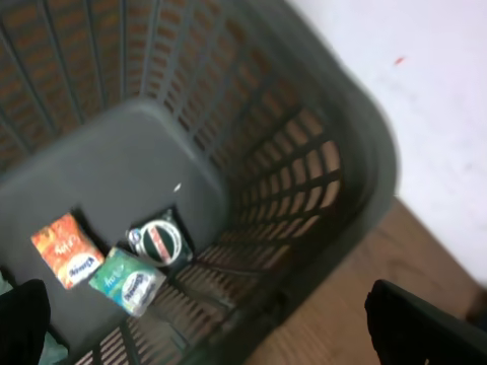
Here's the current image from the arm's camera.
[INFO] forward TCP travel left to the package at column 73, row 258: 22.6 centimetres
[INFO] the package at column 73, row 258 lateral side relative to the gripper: left
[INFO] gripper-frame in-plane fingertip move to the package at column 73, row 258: left: 14.9 centimetres, down: 16.8 centimetres
